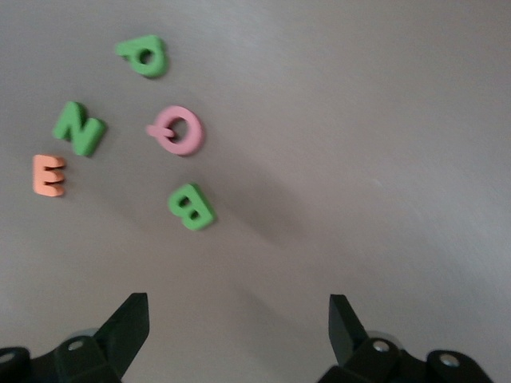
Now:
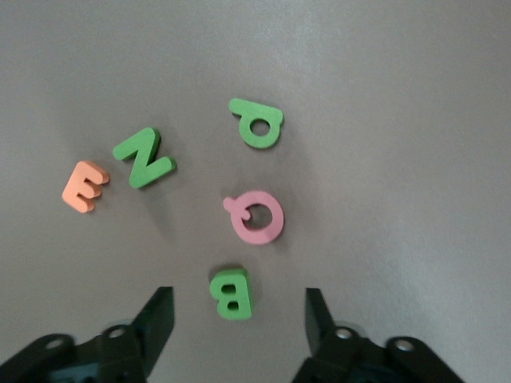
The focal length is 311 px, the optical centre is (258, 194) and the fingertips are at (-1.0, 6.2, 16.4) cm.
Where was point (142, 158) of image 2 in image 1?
[75, 128]
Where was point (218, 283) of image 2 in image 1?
[173, 200]
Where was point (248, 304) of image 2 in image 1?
[206, 209]
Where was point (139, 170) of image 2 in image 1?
[77, 139]
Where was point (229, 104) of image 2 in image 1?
[114, 49]
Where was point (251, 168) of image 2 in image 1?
[158, 95]
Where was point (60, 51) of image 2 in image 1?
out of view
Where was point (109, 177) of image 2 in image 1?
[64, 159]
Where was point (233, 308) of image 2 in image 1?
[195, 217]
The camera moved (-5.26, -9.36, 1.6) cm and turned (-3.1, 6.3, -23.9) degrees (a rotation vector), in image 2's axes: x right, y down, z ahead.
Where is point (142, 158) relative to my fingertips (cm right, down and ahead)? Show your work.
Match in image 1: (75, 128)
Lens distortion: small
Without the rotation = (75, 128) rotated by (3.1, -6.3, 23.9) degrees = (74, 23)
Parallax in y = 23 − 158 = -135 px
Pixels from centre = 23 − 194 = -171 px
Depth = (focal length × move down − pixels from centre × move ahead) ÷ parallax = (311 × (-9.36) − (-171) × 1.6) ÷ (-135) = (-2910.96 − (-273.6)) ÷ (-135) = -2637.36 ÷ (-135) = 19.5 cm
Right of the camera = (x − centre x) × depth ÷ focal length = (142 − 258) × 19.5 ÷ 311 = -7.3 cm
Down from the camera = (y − centre y) × depth ÷ focal length = (158 − 194) × 19.5 ÷ 311 = -2.3 cm
From the fingertips = (right, down, depth) − fingertips = (-7.3, -2.3, 19.5) − (-1.0, 6.2, 16.4) = (-6.3, -8.5, 3.1) cm
Is that point where the fingertips would close? no
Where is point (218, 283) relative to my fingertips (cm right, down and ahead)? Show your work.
Match in image 1: (173, 200)
Lens distortion: small
Without the rotation = (173, 200) rotated by (3.1, -6.3, 23.9) degrees = (144, 140)
Parallax in y = 140 − 283 = -143 px
Pixels from centre = 140 − 194 = -54 px
Depth = (focal length × move down − pixels from centre × move ahead) ÷ parallax = (311 × (-9.36) − (-54) × 1.6) ÷ (-143) = (-2910.96 − (-86.4)) ÷ (-143) = -2824.56 ÷ (-143) = 19.8 cm
Right of the camera = (x − centre x) × depth ÷ focal length = (218 − 258) × 19.8 ÷ 311 = -2.5 cm
Down from the camera = (y − centre y) × depth ÷ focal length = (283 − 194) × 19.8 ÷ 311 = 5.7 cm
From the fingertips = (right, down, depth) − fingertips = (-2.5, 5.7, 19.8) − (-1.0, 6.2, 16.4) = (-1.5, -0.5, 3.4) cm
Is that point where the fingertips would close? no
